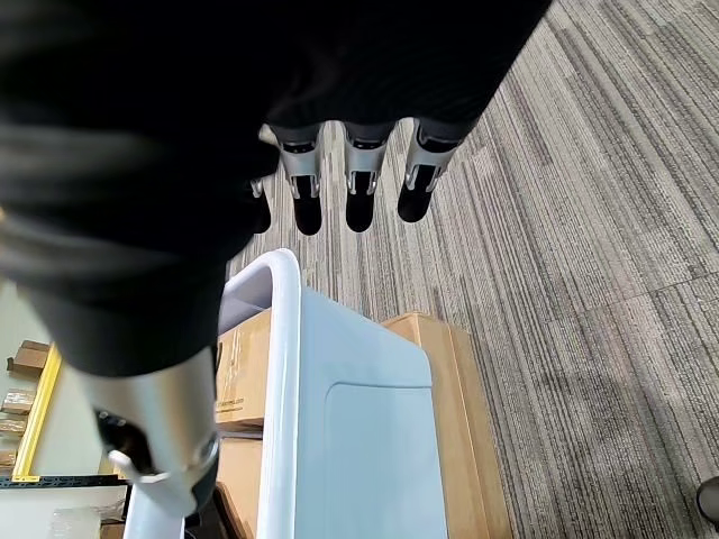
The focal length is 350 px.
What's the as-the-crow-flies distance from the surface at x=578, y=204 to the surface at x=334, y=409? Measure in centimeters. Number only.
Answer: 47.5
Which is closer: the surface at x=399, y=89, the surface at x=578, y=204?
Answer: surface at x=399, y=89
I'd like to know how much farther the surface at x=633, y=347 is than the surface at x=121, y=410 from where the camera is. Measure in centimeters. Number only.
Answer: 37.3
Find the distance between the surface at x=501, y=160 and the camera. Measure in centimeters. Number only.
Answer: 64.1
